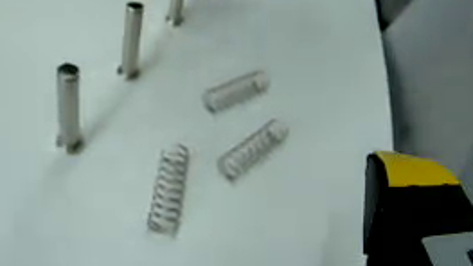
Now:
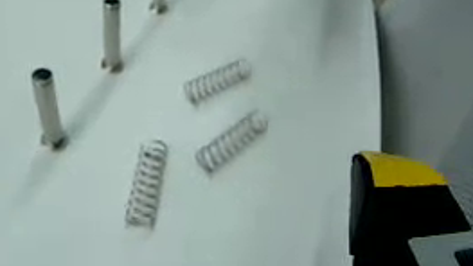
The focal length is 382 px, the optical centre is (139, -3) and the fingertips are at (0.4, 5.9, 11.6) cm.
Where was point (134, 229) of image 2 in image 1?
[155, 233]
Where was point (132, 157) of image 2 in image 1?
[153, 161]
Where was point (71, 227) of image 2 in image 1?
[88, 229]
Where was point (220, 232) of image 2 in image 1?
[242, 237]
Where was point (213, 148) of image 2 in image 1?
[234, 155]
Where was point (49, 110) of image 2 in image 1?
[71, 109]
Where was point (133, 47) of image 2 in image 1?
[149, 57]
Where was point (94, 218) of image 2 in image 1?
[112, 220]
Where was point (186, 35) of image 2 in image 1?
[202, 47]
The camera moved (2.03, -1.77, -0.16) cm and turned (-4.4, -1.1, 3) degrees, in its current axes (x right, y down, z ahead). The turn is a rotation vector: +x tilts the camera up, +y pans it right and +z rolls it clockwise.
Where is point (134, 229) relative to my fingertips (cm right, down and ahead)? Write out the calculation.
Match in image 1: (155, 233)
Lens distortion: too large to triangulate
Depth ≈ 17.4 cm
Right of the camera ≈ -0.3 cm
Down from the camera ≈ 12.2 cm
Offset = (right, down, depth) − fingertips = (-0.3, 12.2, 17.4) − (0.4, 5.9, 11.6) = (-0.7, 6.3, 5.8) cm
Would the fingertips close on that exact spot? no
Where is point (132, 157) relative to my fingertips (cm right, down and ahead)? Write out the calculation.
Match in image 1: (153, 161)
Lens distortion: significant, but it mostly cancels in the depth
With the camera's turn undone = (153, 161) rotated by (4.4, 1.1, -3) degrees = (167, 126)
Disparity in x = 167 − 132 = 35 px
Pixels from centre = 167 − 139 = 28 px
Depth = (focal length × move right − pixels from centre × move ahead) / disparity = (382 × 2.03 − 28 × (-0.16)) / 35 = (775.46 − (-4.48)) / 35 = 779.94 / 35 = 22.3 cm
Right of the camera ≈ -0.5 cm
Down from the camera ≈ 9.9 cm
Offset = (right, down, depth) − fingertips = (-0.5, 9.9, 22.3) − (0.4, 5.9, 11.6) = (-0.9, 4.0, 10.7) cm
Would the fingertips close on that exact spot? no
